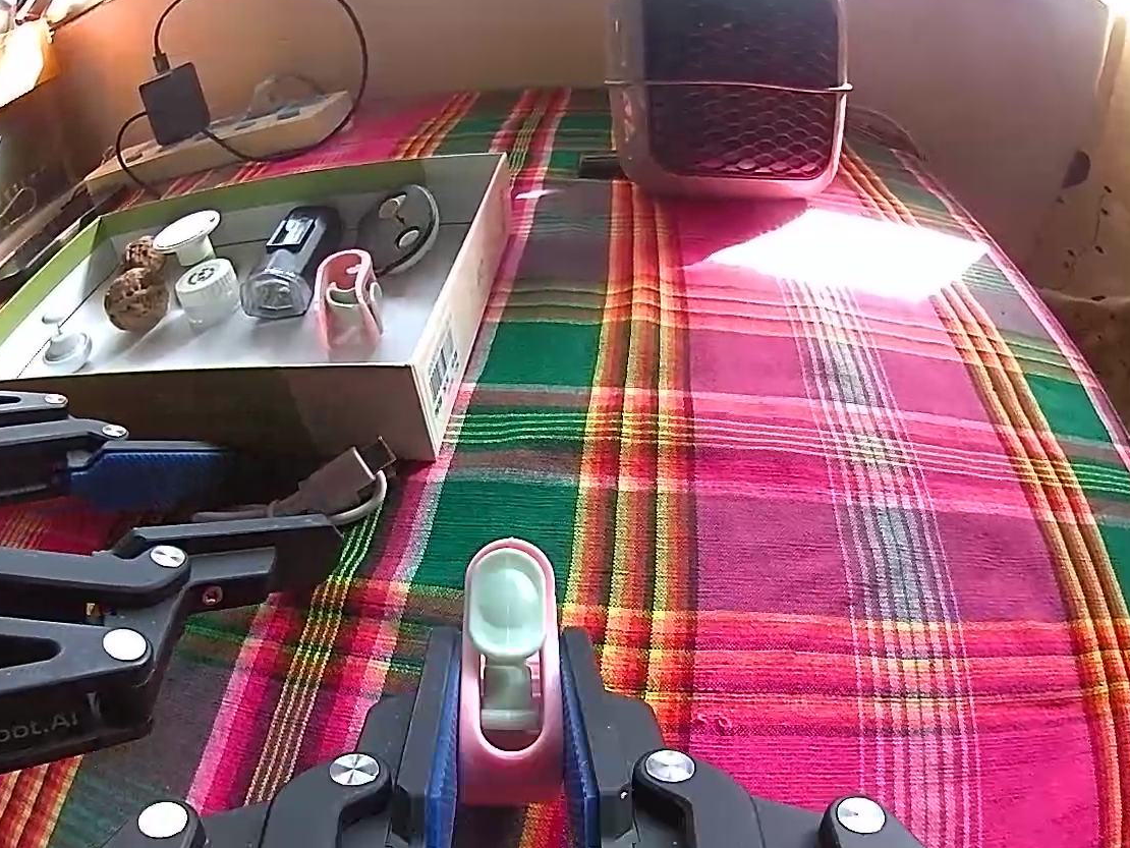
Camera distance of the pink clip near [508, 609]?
About 11.2cm from the camera.
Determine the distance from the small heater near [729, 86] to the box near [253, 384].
Somewhere around 23.3cm.
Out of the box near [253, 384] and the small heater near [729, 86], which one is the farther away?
The small heater sits farther back.
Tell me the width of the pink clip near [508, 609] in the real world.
I'd say 1.7cm.
